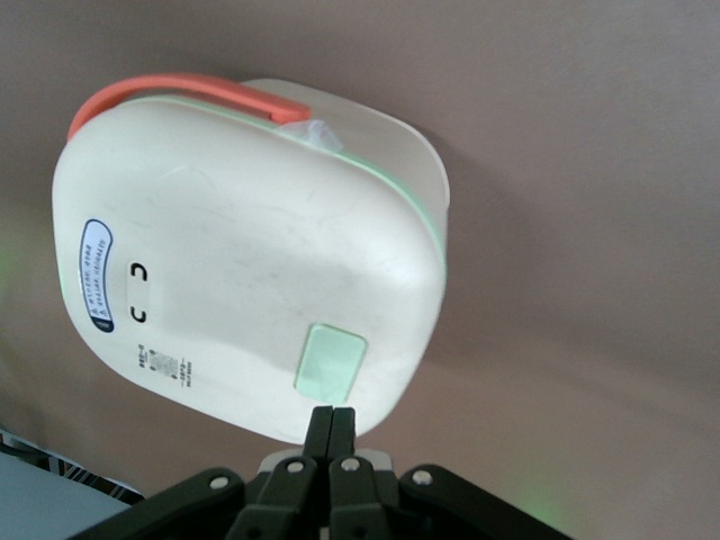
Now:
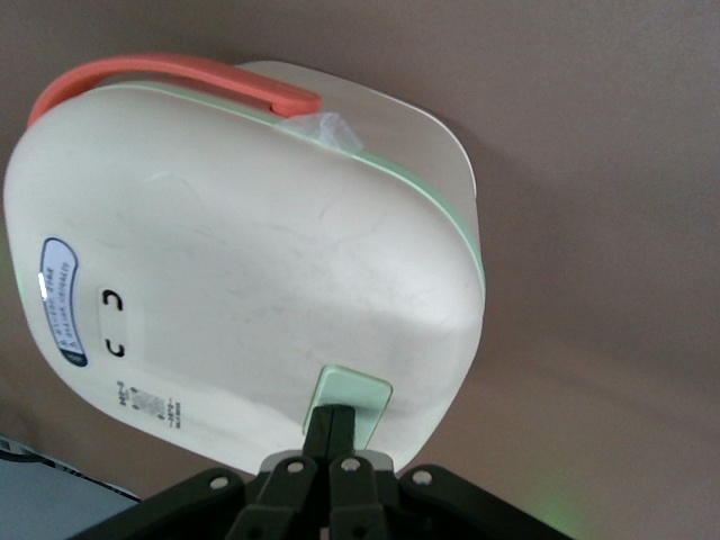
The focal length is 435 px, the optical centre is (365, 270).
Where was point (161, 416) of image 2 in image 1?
[174, 376]
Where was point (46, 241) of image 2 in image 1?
[88, 222]
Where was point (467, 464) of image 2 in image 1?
[450, 450]
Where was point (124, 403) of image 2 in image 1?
[143, 365]
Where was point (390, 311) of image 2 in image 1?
[364, 275]
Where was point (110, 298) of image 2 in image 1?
[137, 270]
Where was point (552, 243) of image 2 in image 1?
[520, 240]
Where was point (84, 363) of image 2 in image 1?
[111, 329]
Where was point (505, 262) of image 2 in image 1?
[479, 257]
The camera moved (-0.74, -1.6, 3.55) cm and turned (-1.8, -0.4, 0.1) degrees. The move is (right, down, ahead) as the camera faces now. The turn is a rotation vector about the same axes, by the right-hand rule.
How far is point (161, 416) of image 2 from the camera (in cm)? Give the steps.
Same point in image 1: (174, 376)
Lens distortion: small
Without the rotation = (174, 376) rotated by (1.8, 0.4, -0.1) degrees = (179, 362)
Parallax in y = 362 - 416 = -54 px
Pixels from centre = 362 - 270 = 92 px
Depth = (focal length · move down - pixels from centre · move ahead) / parallax = (435 · (-1.6) - 92 · 3.55) / (-54) = (-696 - 326.6) / (-54) = -1022.6 / (-54) = 18.9 cm
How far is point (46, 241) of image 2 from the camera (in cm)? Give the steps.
Same point in image 1: (88, 222)
Lens distortion: small
Without the rotation = (88, 222) rotated by (1.8, 0.4, -0.1) degrees = (91, 209)
Parallax in x = 91 - 46 = 45 px
Pixels from centre = 91 - 365 = -274 px
Depth = (focal length · move right - pixels from centre · move ahead) / parallax = (435 · (-0.74) - (-274) · 3.55) / 45 = (-321.9 - (-972.7)) / 45 = 650.8 / 45 = 14.5 cm
